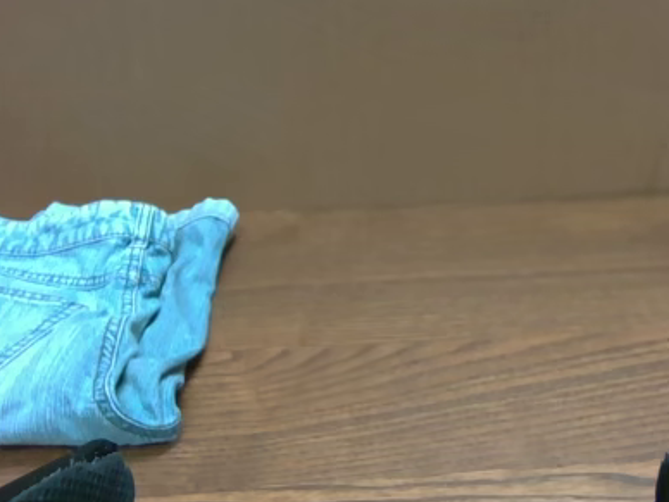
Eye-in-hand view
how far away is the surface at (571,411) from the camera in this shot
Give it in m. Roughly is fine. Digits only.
0.32
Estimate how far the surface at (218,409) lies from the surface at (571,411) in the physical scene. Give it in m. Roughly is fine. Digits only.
0.22
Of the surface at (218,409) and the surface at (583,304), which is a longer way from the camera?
surface at (583,304)
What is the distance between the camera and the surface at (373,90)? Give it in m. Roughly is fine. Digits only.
0.55
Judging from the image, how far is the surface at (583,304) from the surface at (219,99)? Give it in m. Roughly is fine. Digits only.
0.39
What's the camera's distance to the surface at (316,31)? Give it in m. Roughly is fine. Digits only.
0.53
